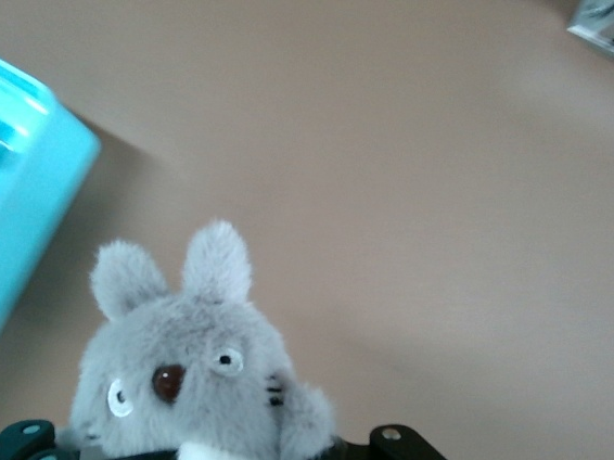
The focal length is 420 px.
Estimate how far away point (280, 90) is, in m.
0.38
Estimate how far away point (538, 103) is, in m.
0.37
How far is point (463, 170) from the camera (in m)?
0.37
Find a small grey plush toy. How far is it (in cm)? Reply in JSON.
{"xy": [188, 373], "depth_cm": 10.6}
